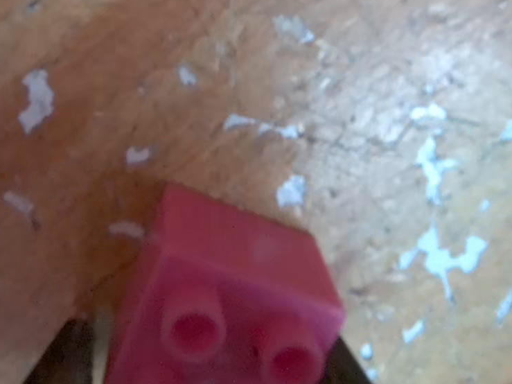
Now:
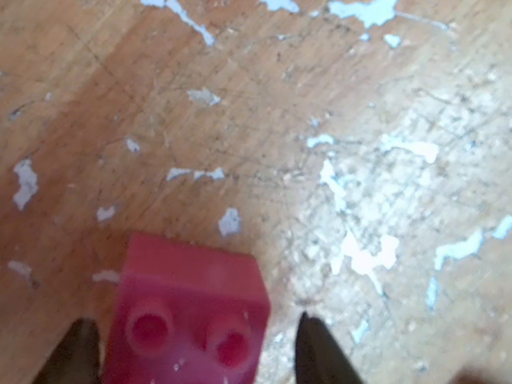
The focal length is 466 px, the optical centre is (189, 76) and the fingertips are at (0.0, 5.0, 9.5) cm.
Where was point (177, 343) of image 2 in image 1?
[225, 348]
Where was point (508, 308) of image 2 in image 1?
out of view
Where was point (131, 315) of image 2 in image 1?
[172, 309]
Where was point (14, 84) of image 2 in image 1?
out of view
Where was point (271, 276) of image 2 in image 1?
[328, 260]
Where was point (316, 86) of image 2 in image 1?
[443, 43]
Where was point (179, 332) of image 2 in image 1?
[230, 335]
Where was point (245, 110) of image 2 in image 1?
[344, 57]
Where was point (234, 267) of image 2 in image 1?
[296, 253]
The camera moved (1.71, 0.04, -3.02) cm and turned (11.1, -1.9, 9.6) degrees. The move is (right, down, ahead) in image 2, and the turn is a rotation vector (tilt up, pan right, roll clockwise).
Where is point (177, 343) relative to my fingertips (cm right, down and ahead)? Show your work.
In image 1: (225, 348)
Lens distortion: small
Corrected for the turn = (225, 348) rotated by (-11.1, 1.9, -9.6) degrees = (307, 474)
Disparity in y = 474 - 343 = 131 px
Pixels from centre = 474 - 76 = 398 px
Depth = (focal length × move down - pixels from centre × move ahead) / disparity = (466 × 0.04 - 398 × (-3.02)) / 131 = (18.64 - (-1201.96)) / 131 = 1220.6 / 131 = 9.3 cm
Right of the camera ≈ -0.2 cm
Down from the camera ≈ 5.0 cm
Offset = (right, down, depth) - fingertips = (-0.2, 5.0, 9.3) - (0.0, 5.0, 9.5) = (-0.2, 0.0, -0.2) cm
Between the fingers? yes
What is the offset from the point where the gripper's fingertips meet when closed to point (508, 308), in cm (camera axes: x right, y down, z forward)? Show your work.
In image 1: out of view, so can't triangulate
Depth by eye ≈ 11.7 cm
Right of the camera ≈ 8.0 cm
Down from the camera ≈ 5.5 cm
Offset = (right, down, depth) - fingertips = (8.0, 5.5, 11.7) - (0.0, 5.0, 9.5) = (8.0, 0.5, 2.2) cm
Between the fingers? no
